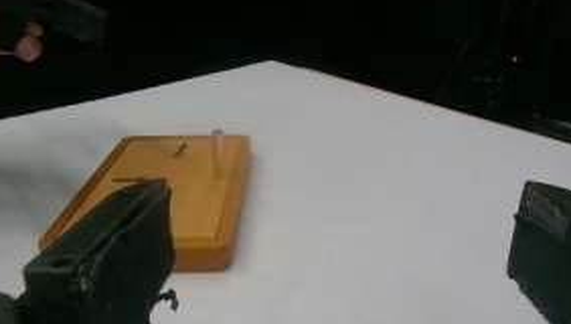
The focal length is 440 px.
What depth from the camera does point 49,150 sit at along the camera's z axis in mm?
449

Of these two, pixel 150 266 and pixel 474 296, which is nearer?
pixel 150 266

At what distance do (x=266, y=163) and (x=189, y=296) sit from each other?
17.9cm

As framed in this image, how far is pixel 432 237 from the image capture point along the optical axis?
0.997 feet

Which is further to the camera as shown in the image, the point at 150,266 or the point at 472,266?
the point at 472,266

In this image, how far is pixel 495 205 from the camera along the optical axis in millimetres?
339

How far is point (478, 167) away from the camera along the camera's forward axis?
1.303 feet

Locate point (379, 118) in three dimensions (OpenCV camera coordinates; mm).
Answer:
(109, -50, 511)

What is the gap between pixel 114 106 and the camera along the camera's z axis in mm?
566

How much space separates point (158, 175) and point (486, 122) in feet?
1.19

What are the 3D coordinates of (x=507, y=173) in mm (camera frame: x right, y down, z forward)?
(197, 10, 386)

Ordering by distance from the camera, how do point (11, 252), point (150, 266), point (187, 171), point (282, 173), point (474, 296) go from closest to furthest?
point (150, 266), point (474, 296), point (11, 252), point (187, 171), point (282, 173)

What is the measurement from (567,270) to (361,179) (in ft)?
1.02

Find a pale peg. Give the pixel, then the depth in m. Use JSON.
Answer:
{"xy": [217, 154], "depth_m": 0.358}

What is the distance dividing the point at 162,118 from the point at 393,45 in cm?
133.7

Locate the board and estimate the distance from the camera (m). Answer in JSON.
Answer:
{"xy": [195, 199], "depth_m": 0.317}

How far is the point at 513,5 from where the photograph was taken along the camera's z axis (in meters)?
2.01

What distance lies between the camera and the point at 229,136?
0.41 m

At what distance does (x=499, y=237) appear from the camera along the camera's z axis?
0.990 feet
